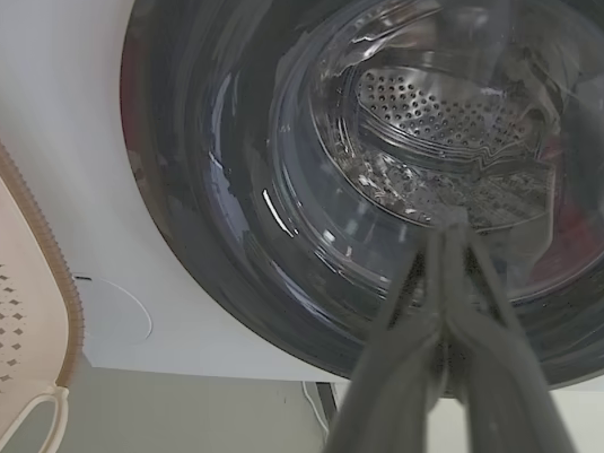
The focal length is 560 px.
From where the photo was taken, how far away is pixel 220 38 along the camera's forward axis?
15.22 inches

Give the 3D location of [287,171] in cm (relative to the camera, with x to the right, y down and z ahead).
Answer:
(-1.2, -4.6, 46.8)

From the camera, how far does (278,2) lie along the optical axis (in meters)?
0.366

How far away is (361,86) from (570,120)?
0.540 ft

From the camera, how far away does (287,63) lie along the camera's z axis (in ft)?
1.328

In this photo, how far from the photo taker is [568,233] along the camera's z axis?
1.434 ft

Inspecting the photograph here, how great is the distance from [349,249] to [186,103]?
18.2cm

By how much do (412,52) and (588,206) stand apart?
0.193 meters

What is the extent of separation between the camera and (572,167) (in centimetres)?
40.4

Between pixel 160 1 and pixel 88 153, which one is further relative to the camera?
pixel 88 153

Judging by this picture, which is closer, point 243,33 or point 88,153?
point 243,33

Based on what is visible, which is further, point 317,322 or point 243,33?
point 317,322

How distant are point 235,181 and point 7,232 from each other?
0.192 meters

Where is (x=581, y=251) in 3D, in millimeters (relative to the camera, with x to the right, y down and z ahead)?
(235, 24, 437)

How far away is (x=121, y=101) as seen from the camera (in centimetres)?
44.2

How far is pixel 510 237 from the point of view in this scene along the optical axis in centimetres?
46.4

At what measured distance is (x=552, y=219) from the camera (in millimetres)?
438

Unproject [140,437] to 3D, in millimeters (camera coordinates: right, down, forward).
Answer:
(-221, 297, 899)

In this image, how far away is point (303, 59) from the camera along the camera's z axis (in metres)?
0.403

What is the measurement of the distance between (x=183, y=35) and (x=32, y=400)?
13.19 inches

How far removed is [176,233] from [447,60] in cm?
27.2
